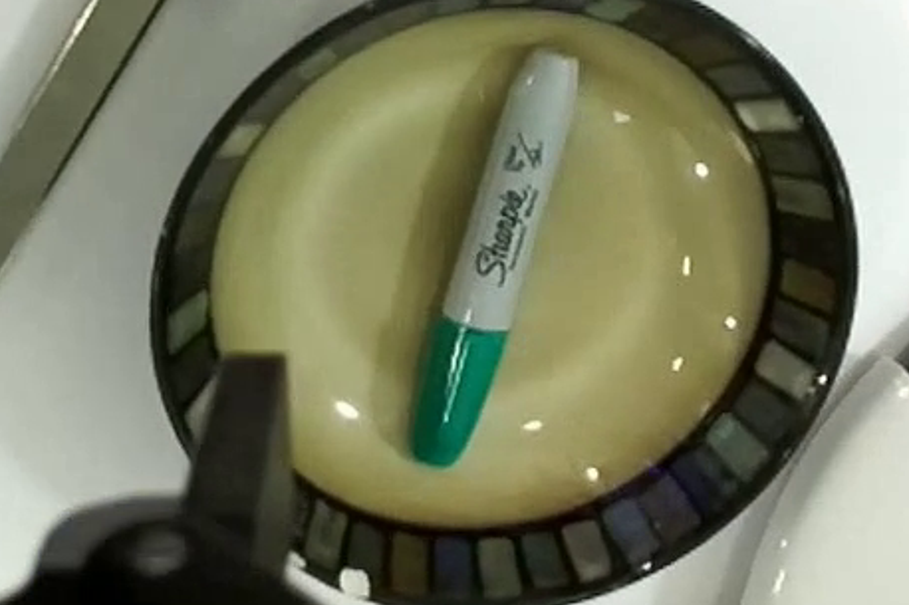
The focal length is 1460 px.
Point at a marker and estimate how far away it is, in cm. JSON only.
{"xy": [483, 290], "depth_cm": 41.1}
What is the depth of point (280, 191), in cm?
41.4
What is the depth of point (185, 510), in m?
0.124
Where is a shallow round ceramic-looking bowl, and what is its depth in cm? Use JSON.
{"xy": [677, 334], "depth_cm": 45.5}
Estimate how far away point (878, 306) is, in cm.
48.7
